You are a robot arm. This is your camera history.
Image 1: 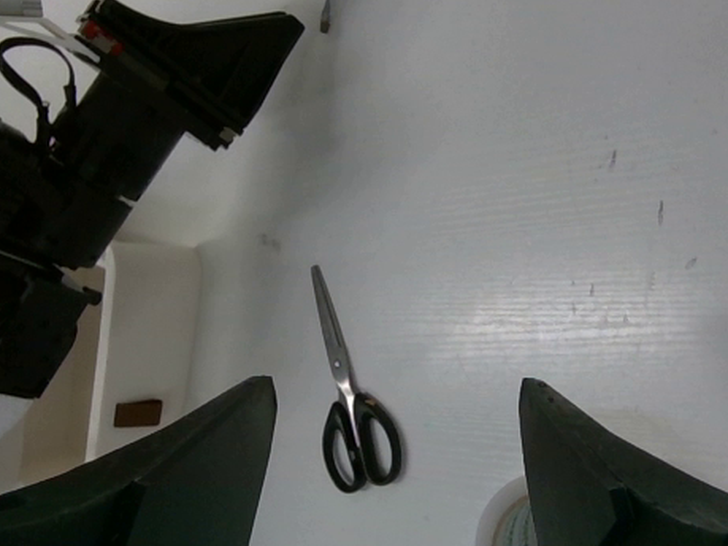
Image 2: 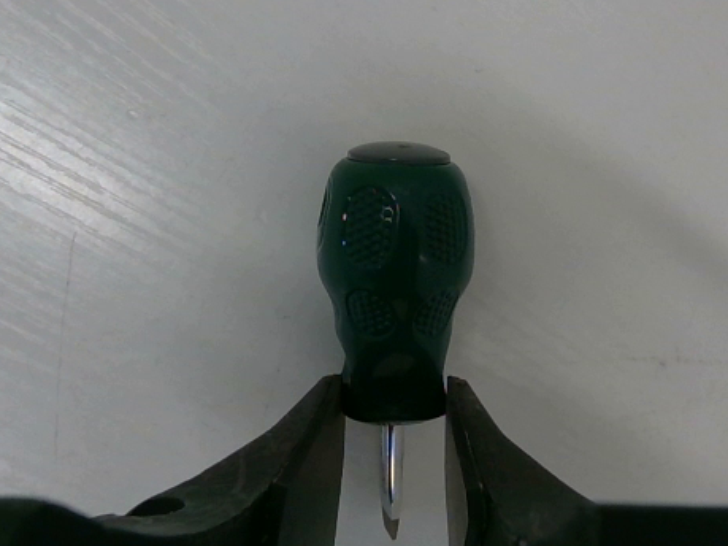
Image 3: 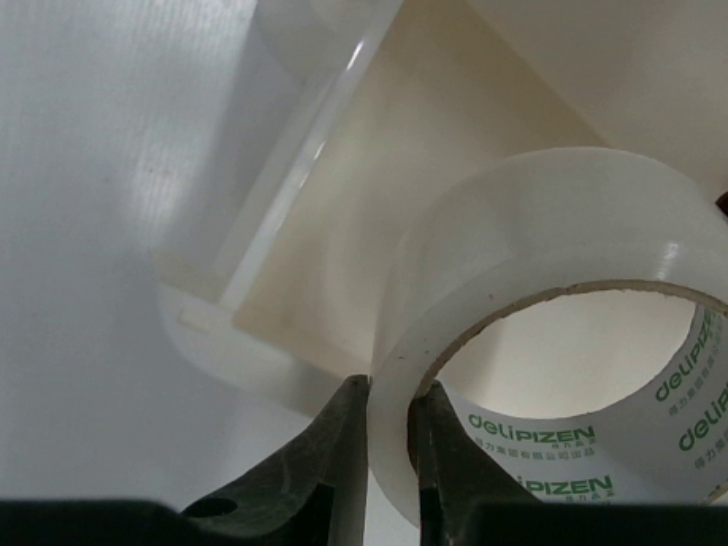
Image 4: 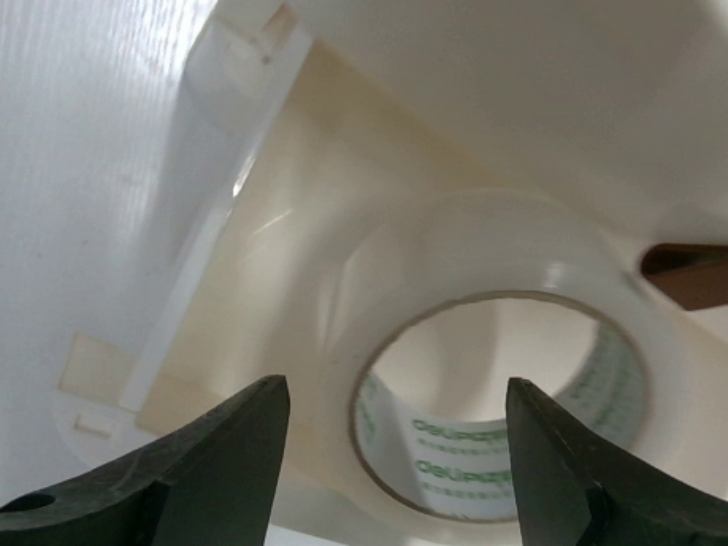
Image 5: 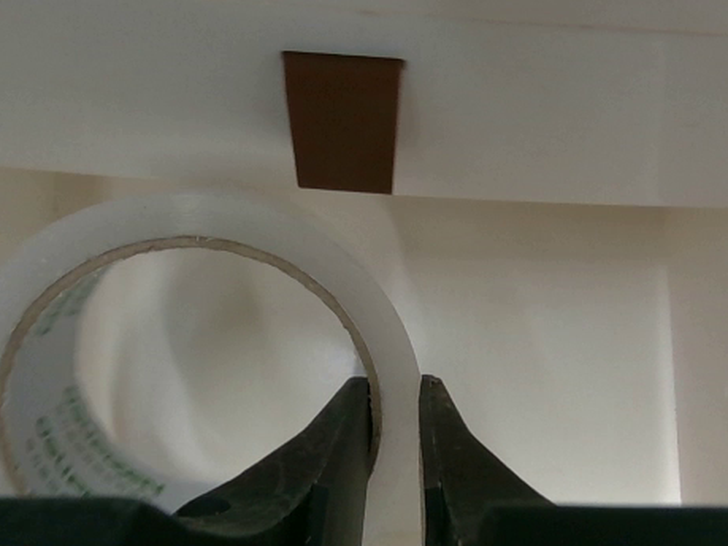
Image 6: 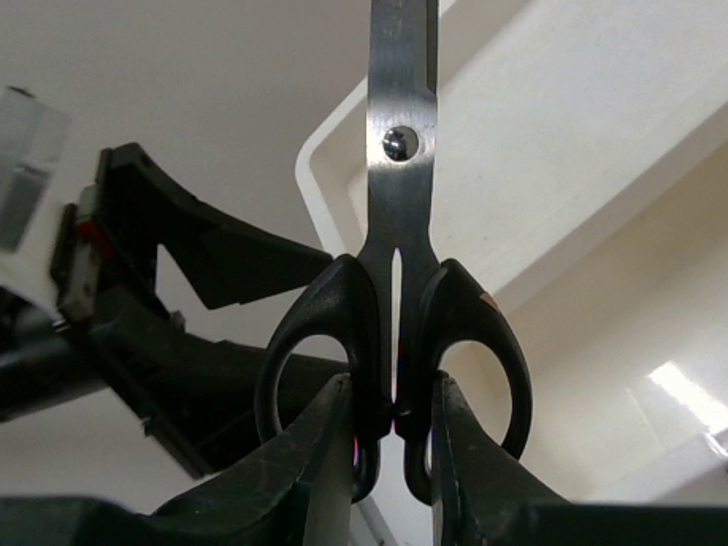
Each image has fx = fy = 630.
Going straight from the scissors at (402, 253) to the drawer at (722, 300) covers 250 mm.
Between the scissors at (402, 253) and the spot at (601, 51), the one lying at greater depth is the spot at (601, 51).
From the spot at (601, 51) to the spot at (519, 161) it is 75 mm.
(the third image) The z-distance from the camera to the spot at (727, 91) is 137 mm.
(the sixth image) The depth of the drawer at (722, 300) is 306 mm.
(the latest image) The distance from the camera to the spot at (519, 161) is 352 mm.
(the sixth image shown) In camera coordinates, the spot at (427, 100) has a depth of 123 mm.
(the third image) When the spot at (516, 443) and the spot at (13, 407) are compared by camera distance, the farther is the spot at (13, 407).
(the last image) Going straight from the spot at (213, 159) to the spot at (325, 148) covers 179 mm.
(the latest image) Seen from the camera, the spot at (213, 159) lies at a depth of 583 mm.
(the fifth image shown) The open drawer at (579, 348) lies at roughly 223 mm from the camera.
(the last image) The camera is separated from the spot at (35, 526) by 34 mm.
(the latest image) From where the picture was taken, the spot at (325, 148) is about 442 mm away.
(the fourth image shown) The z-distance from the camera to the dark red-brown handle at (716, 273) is 149 mm.
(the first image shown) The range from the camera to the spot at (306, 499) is 451 mm.
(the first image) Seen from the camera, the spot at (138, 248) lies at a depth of 496 mm.
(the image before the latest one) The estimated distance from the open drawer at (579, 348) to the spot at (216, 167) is 145 mm.
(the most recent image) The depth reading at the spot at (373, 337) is 134 mm.
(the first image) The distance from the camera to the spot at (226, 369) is 515 mm.
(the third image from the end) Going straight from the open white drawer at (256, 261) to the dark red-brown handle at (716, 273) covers 211 mm.
